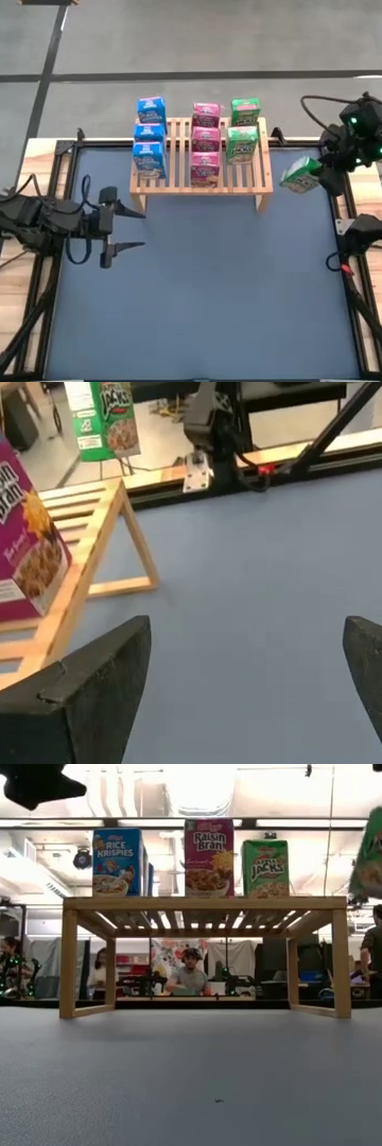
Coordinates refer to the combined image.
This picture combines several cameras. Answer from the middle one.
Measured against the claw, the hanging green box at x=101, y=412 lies left.
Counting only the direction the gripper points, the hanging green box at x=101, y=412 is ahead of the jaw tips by 34.9 cm.
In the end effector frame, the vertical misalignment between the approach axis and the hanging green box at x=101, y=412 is 8.5 cm up.
